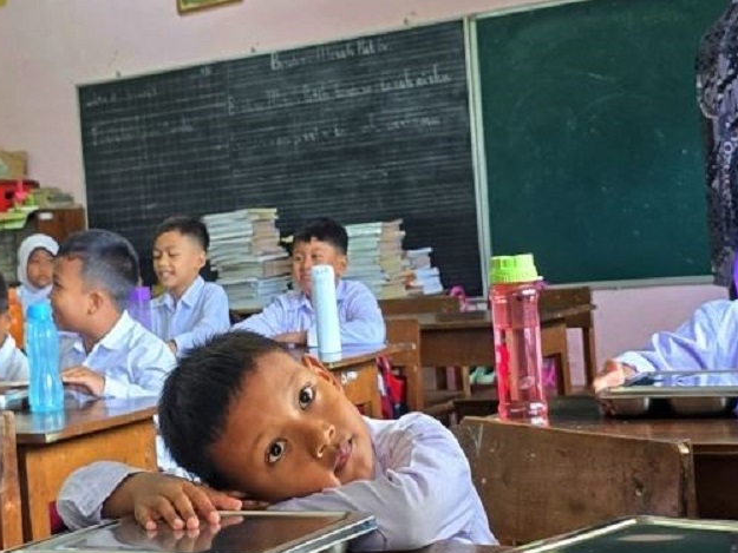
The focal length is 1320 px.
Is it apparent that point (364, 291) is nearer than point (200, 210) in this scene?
Yes

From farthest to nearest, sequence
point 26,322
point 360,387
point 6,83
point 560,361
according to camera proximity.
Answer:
point 6,83
point 560,361
point 360,387
point 26,322

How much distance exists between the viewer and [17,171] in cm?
676

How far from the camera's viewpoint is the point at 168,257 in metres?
4.98

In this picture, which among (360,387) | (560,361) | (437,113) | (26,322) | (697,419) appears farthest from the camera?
(437,113)

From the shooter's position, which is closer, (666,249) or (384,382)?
(384,382)

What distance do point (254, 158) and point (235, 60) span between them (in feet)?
1.53

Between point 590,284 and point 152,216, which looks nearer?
point 590,284

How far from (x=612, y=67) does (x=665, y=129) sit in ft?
1.06

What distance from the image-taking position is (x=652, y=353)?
247cm

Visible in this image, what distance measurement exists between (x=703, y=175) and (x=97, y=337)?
2522mm

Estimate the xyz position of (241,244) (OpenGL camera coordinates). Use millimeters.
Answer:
(-584, 146, -6020)

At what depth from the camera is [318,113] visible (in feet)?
19.5

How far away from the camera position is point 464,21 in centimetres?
553

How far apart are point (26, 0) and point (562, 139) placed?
307cm

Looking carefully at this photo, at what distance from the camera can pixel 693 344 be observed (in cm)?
250

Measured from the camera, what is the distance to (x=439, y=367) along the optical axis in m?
4.92

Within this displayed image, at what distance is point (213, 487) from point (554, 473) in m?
0.43

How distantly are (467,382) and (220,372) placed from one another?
3.97 metres

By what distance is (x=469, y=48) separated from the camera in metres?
5.53

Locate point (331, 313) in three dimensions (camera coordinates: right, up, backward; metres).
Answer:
(-0.12, -0.11, -4.06)

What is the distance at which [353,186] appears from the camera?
5.89 metres

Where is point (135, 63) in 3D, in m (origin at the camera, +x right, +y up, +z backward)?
(-1.15, 1.06, -6.48)
